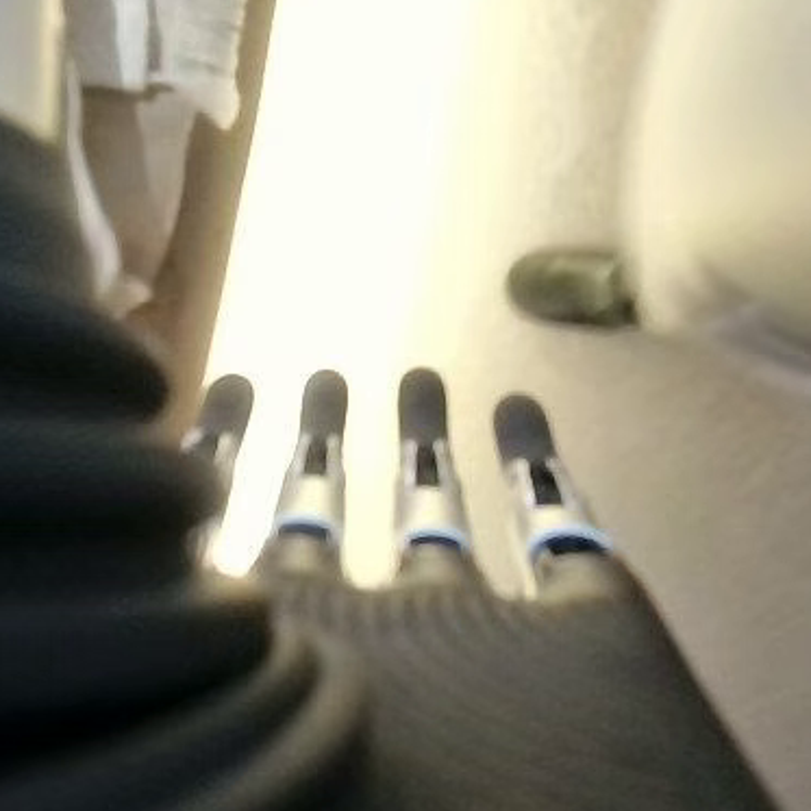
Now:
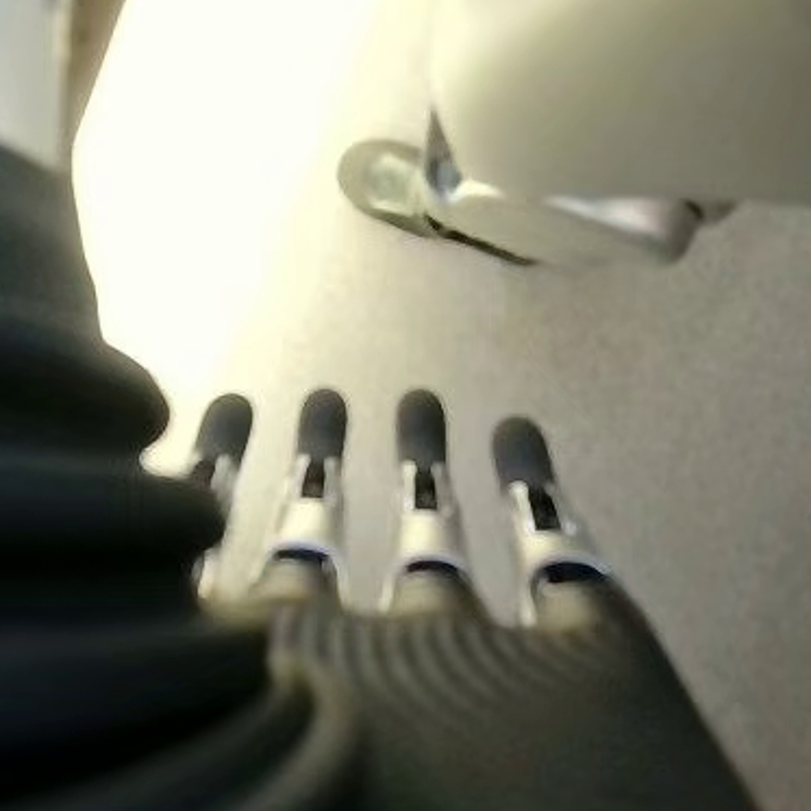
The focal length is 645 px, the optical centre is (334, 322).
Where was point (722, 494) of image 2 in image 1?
out of view
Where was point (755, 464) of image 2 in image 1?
out of view
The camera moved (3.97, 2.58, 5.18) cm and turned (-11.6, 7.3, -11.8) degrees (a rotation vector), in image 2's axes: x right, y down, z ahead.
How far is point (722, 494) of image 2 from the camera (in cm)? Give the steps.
In image 1: out of view, so can't triangulate
Depth ~ 54.7 cm
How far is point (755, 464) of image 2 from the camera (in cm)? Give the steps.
In image 1: out of view, so can't triangulate
Depth ~ 53.6 cm
